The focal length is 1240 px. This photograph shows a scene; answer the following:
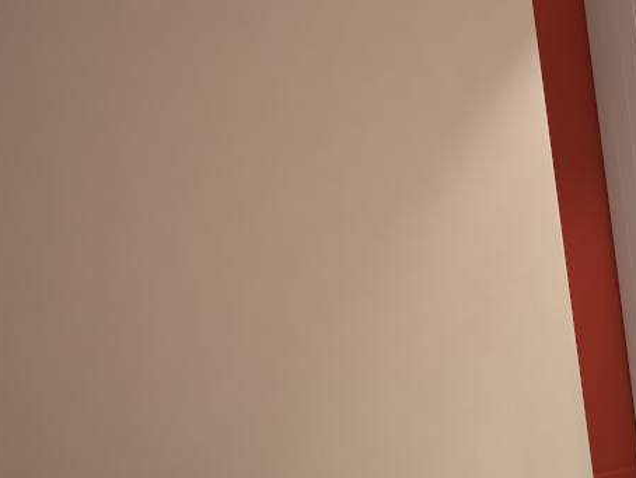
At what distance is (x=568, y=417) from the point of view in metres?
4.86

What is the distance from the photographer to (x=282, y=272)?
457cm

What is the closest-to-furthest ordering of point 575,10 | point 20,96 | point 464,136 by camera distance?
point 20,96 → point 464,136 → point 575,10

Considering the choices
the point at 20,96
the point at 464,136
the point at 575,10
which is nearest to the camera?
the point at 20,96

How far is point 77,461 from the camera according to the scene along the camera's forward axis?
174 inches

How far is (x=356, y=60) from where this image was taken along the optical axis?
4607 mm

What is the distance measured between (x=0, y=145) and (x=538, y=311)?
6.86ft

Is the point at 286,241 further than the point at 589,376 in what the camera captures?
No

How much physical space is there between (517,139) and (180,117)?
129cm

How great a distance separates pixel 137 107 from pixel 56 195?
0.42 metres

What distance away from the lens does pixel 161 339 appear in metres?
4.48

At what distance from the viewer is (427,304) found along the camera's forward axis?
471 centimetres

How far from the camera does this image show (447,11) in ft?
15.4

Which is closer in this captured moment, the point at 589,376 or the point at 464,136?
the point at 464,136

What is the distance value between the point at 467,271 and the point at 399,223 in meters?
0.33

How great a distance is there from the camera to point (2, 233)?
4.34 m

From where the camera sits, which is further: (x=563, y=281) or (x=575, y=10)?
(x=575, y=10)

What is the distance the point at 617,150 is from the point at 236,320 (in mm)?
1799

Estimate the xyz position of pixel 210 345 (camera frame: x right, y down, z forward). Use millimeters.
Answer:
(-387, 387, 4522)

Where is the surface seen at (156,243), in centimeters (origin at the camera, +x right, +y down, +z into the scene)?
(-57, 2, 446)

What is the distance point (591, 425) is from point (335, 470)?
134 cm

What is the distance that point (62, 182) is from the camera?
14.4 feet

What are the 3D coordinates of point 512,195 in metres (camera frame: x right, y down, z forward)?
(0.75, -0.17, 4.77)
